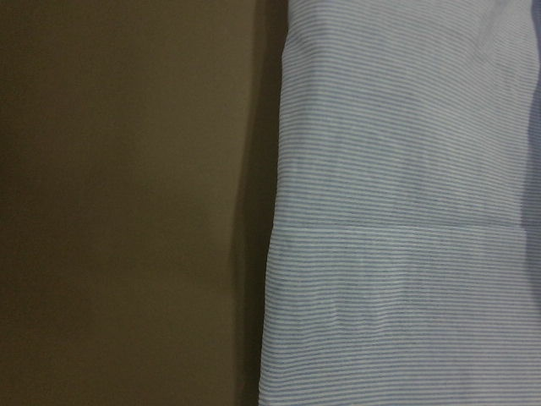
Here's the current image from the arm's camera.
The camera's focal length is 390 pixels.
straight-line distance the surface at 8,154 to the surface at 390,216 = 7.8in
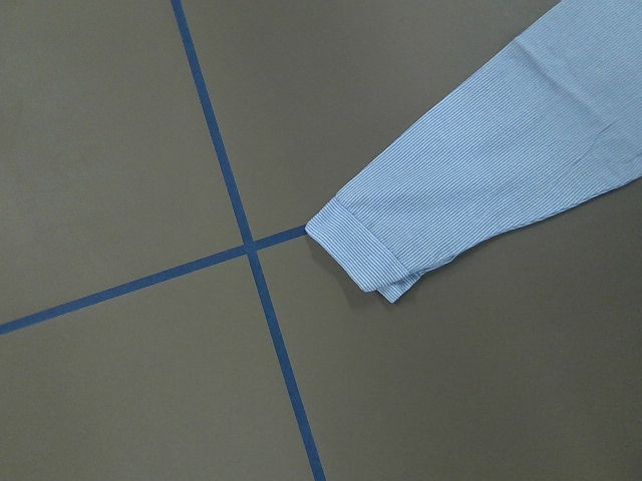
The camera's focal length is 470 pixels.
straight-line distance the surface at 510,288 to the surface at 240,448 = 11.6in
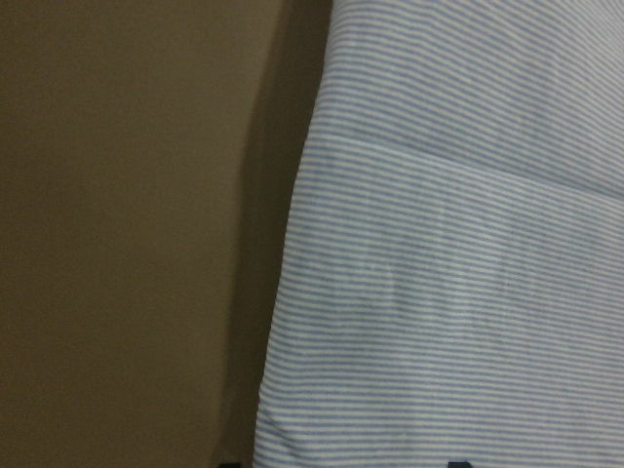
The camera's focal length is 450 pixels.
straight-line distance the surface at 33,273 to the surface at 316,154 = 3.8in
